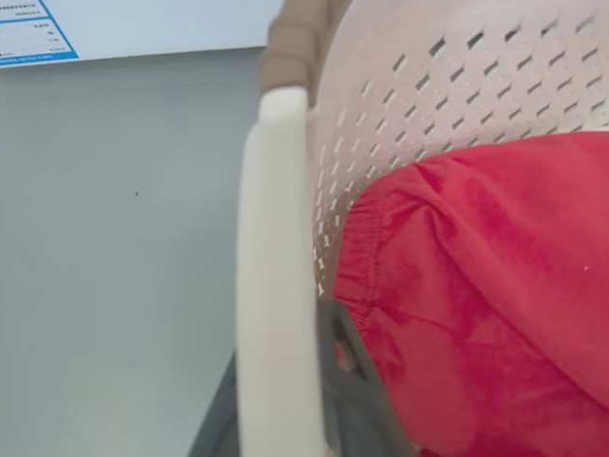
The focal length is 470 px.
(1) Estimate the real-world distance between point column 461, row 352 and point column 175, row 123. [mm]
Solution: Roughly 164 millimetres.
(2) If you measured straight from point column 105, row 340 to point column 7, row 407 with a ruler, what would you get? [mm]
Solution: Roughly 49 millimetres.
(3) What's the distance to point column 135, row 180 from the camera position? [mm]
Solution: Roughly 221 millimetres.
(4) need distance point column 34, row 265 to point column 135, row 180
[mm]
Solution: Roughly 59 millimetres.
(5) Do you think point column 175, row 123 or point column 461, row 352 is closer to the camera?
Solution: Point column 461, row 352.
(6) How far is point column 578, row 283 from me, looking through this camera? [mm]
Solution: Roughly 178 millimetres.
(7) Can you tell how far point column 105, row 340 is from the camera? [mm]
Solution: Roughly 202 millimetres.
